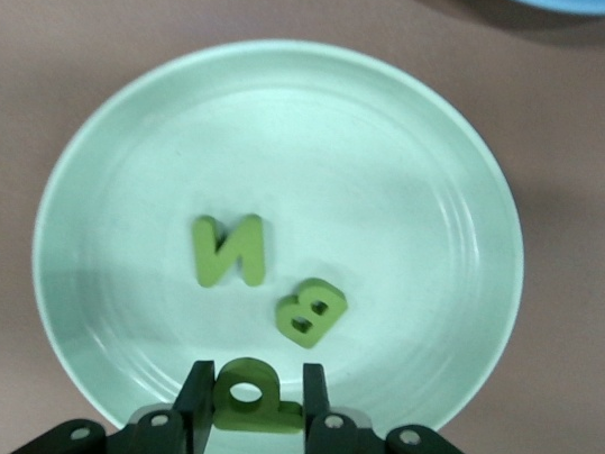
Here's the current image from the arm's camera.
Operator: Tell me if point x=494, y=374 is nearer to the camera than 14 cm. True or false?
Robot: False.
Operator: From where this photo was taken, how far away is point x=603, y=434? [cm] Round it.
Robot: 24
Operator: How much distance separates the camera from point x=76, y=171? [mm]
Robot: 159
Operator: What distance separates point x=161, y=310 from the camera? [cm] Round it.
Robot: 20
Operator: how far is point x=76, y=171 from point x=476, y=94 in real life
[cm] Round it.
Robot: 16
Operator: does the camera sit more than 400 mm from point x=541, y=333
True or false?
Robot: False.
